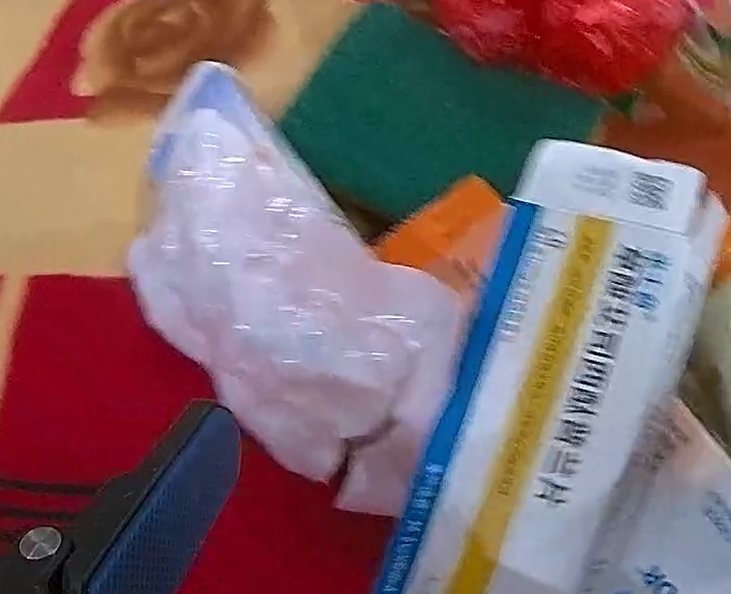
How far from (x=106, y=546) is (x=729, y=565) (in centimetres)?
11.9

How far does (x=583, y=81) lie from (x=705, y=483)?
0.12m

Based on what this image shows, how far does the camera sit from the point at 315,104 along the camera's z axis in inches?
8.22

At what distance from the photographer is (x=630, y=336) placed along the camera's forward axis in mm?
123

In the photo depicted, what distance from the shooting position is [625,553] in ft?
0.41

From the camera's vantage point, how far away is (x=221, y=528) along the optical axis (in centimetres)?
16.3

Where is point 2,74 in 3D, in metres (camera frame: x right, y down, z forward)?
(-0.198, -0.108, 0.284)

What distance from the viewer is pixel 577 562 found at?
117 millimetres

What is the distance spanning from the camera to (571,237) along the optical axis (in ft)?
0.44

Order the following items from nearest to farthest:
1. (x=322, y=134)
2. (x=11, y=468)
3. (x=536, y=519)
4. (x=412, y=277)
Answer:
(x=536, y=519)
(x=412, y=277)
(x=11, y=468)
(x=322, y=134)

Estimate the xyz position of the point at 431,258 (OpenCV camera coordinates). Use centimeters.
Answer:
(1.8, -1.1, 17.5)

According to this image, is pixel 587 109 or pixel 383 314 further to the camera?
pixel 587 109

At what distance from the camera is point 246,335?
0.16m

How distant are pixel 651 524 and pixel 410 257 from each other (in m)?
0.10

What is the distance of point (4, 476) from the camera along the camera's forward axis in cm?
17.0

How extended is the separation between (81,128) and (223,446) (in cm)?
20.1

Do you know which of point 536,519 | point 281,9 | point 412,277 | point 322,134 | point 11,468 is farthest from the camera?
point 281,9

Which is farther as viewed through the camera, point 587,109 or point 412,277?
point 587,109

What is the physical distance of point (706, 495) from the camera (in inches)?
4.75

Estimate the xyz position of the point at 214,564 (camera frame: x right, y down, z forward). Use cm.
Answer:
(-4.3, 7.0, 15.7)

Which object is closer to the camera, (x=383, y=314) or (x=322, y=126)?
(x=383, y=314)

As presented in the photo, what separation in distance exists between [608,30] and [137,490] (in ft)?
0.54

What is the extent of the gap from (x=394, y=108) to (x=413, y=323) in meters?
0.09
